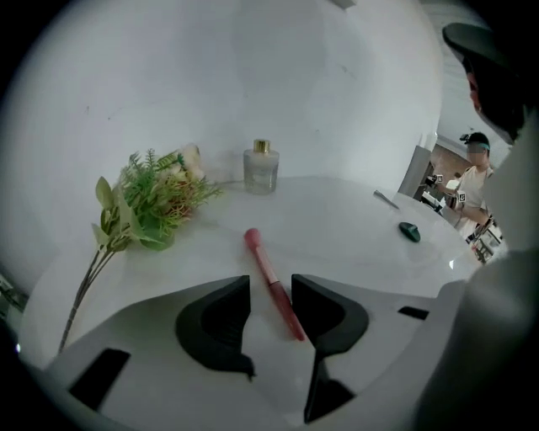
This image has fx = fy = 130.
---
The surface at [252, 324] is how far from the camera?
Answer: The distance from the camera to the surface at [252, 324] is 0.079 m.
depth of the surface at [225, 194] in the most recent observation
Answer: The distance between the lens and the surface at [225, 194] in the most recent observation is 0.228 m.
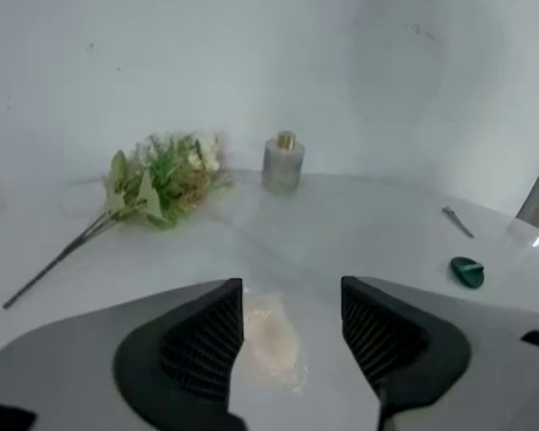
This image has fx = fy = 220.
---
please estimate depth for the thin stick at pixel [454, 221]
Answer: In this image, the depth of the thin stick at pixel [454, 221] is roughly 0.333 m.
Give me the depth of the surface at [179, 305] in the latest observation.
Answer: The depth of the surface at [179, 305] in the latest observation is 0.071 m.
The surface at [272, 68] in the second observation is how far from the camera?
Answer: The camera depth at the surface at [272, 68] in the second observation is 0.293 m.
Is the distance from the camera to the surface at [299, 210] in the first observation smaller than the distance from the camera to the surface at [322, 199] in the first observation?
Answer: yep
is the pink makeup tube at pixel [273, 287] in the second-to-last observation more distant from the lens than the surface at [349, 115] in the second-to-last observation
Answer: nope
